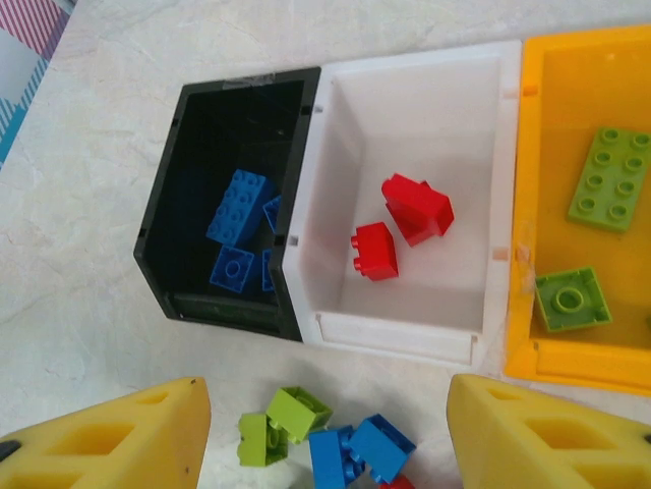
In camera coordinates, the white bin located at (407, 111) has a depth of 0.28 m.
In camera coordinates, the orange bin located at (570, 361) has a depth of 0.20 m.
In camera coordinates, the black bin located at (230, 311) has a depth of 0.28 m.
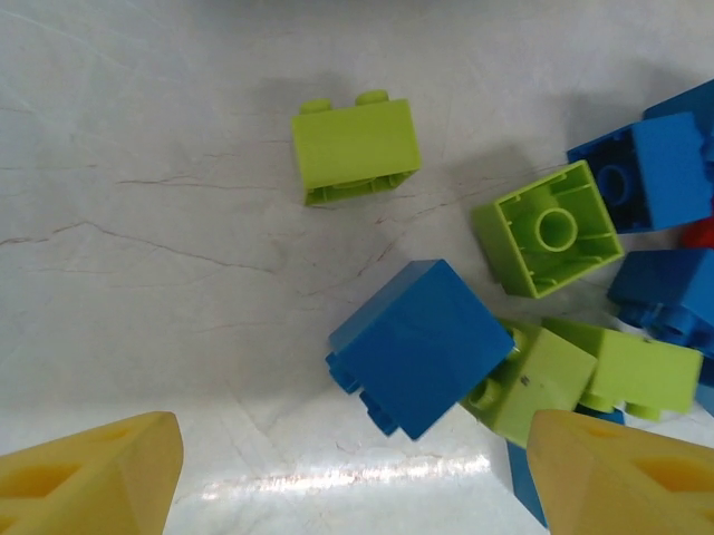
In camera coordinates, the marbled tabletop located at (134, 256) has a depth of 0.14 m.
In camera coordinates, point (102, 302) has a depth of 0.13 m.
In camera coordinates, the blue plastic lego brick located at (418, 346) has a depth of 0.12 m.
